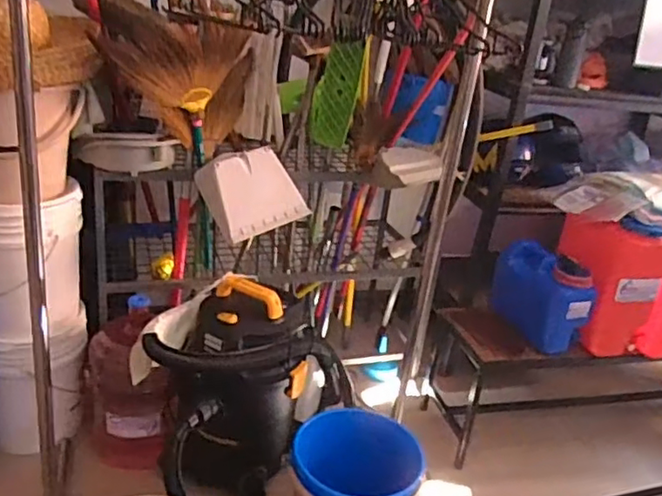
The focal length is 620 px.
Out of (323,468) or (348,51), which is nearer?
(323,468)

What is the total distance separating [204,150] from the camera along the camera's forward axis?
5.536 feet

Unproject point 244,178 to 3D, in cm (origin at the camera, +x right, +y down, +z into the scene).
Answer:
(-22.8, -18.3, 162.8)

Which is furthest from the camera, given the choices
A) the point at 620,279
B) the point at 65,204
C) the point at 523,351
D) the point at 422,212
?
the point at 422,212

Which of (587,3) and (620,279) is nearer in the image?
(620,279)

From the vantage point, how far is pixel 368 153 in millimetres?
1824

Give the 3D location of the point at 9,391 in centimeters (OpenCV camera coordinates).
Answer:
(-87.0, 38.7, 166.9)

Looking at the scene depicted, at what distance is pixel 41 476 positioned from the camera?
1.503 metres

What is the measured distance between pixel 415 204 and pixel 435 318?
41.0 cm

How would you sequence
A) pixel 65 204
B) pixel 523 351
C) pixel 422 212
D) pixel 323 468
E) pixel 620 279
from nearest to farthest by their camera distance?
pixel 323 468 < pixel 65 204 < pixel 620 279 < pixel 523 351 < pixel 422 212

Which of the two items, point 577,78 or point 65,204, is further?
point 577,78

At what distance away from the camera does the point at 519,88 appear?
200.3 centimetres

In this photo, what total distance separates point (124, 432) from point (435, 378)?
1.009m

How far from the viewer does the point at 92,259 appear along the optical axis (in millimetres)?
1722

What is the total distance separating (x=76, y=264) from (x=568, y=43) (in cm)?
171.3

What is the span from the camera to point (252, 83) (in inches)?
67.22

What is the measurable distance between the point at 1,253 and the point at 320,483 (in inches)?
37.19

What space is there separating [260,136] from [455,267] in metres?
0.897

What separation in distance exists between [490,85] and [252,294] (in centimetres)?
112.8

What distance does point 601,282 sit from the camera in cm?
180.3

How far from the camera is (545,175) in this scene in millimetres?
2405

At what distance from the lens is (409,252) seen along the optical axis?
2.124m

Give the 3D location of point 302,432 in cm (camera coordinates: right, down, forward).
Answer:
(-6.5, 42.1, 141.2)
